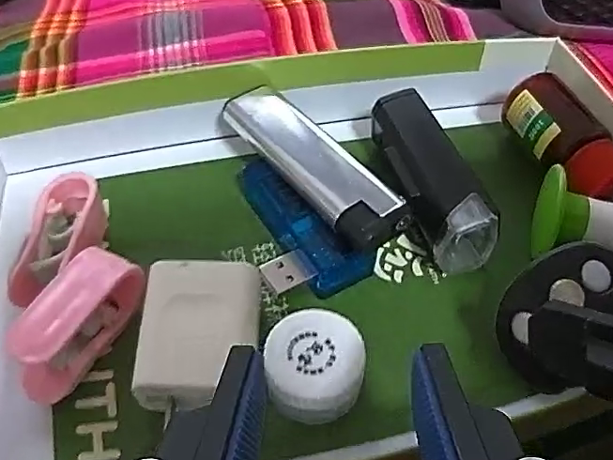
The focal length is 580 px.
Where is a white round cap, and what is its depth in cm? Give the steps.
Position in the image: (315, 352)
Edges: (314, 309), (314, 423)
Span in pixels = 423 − 309 = 114 px
Physical span ≈ 3.1 cm
Distance = focal length × physical span ÷ span in pixels = 580 × 3.1 ÷ 114 = 15.8 cm
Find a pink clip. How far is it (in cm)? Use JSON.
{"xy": [91, 301], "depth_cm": 14.8}
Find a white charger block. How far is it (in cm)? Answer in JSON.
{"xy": [201, 310], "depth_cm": 15.2}
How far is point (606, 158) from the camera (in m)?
0.19
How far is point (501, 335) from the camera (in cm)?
16.4
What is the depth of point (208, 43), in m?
0.27
